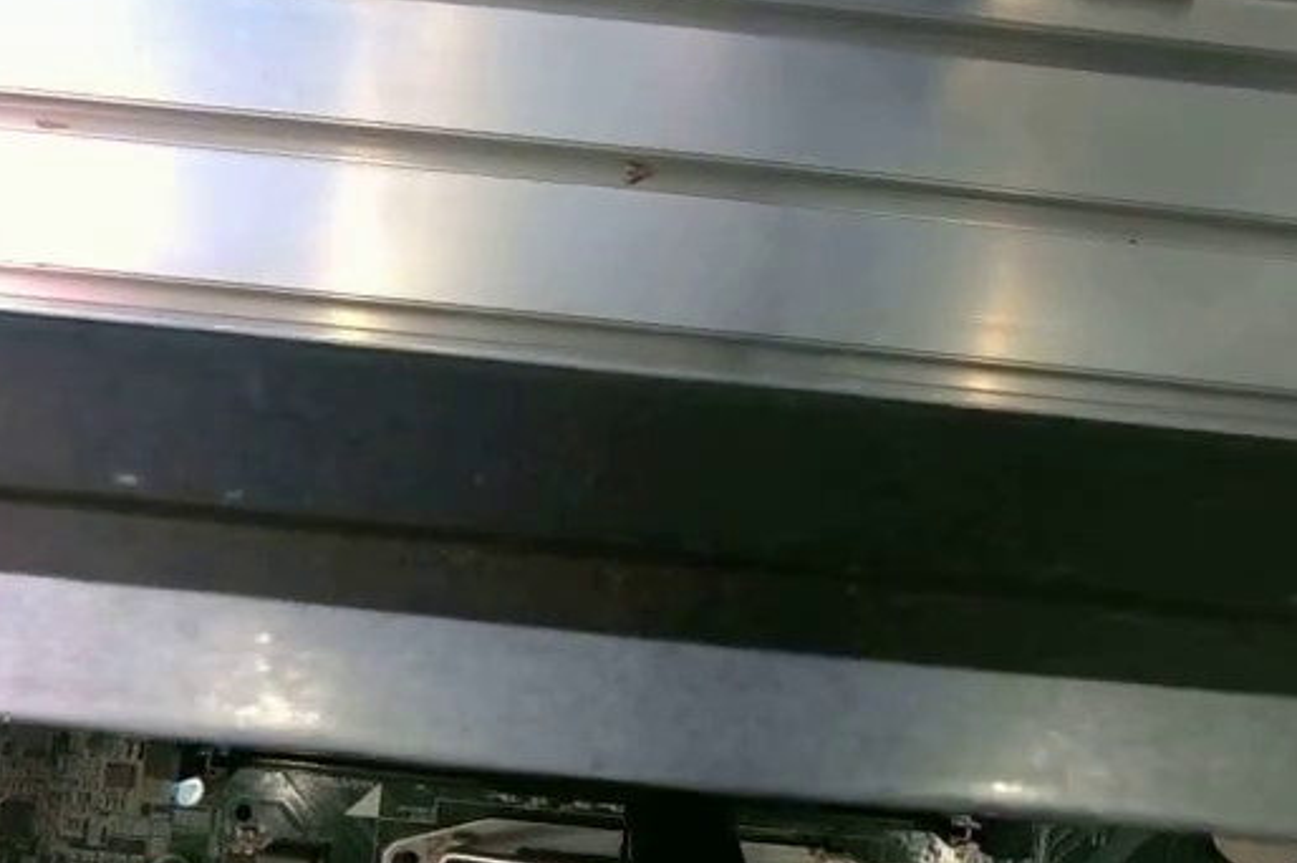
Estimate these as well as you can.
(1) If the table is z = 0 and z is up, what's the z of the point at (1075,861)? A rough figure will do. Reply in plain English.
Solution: Relative to the table, the height of the point at (1075,861) is 29 millimeters.
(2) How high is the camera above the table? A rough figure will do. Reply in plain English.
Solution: The camera is 223 millimeters above the table.
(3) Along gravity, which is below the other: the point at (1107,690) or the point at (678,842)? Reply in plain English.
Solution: Of the point at (1107,690) and the point at (678,842), the point at (678,842) is lower.
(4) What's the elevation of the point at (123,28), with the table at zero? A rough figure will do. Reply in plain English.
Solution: Relative to the table, the height of the point at (123,28) is 0 millimeters.
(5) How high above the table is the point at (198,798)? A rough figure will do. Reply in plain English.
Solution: Relative to the table, the height of the point at (198,798) is 31 millimeters.
